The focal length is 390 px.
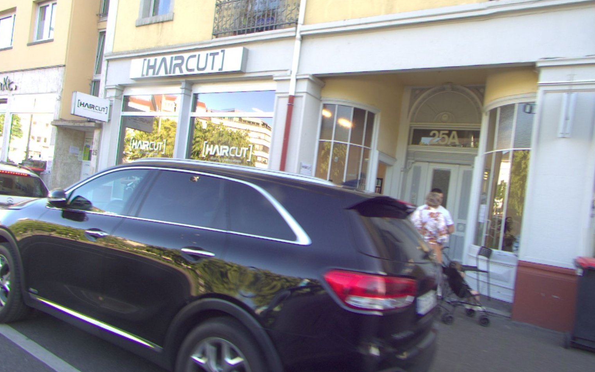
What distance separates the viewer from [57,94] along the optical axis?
1309 centimetres

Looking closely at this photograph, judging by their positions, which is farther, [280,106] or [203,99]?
[203,99]

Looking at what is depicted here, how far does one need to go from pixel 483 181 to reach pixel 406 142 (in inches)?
103

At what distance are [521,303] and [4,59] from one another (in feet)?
61.6

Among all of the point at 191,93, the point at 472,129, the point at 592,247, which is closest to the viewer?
the point at 592,247

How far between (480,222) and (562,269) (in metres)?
1.71

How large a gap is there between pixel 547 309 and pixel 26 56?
57.0 ft

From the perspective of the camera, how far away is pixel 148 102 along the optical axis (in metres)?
12.6

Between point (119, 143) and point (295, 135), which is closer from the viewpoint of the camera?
point (295, 135)

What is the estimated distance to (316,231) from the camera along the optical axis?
2324 millimetres

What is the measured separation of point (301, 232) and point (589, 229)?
475cm

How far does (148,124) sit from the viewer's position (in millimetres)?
12587

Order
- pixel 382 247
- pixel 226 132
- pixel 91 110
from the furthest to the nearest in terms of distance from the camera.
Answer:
pixel 226 132 → pixel 91 110 → pixel 382 247

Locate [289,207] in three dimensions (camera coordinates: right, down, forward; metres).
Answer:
(-0.04, 0.13, 2.43)

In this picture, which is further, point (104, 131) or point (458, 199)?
point (104, 131)

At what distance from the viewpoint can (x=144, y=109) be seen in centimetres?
1255

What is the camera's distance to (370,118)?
8117 millimetres

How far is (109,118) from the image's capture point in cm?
1139

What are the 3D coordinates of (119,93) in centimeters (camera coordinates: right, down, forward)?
(-506, -252, 1138)

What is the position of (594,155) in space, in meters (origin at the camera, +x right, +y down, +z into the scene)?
(3.95, -0.39, 4.95)

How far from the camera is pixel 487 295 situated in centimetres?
611

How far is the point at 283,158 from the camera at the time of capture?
7653 millimetres

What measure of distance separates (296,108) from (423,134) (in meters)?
4.83
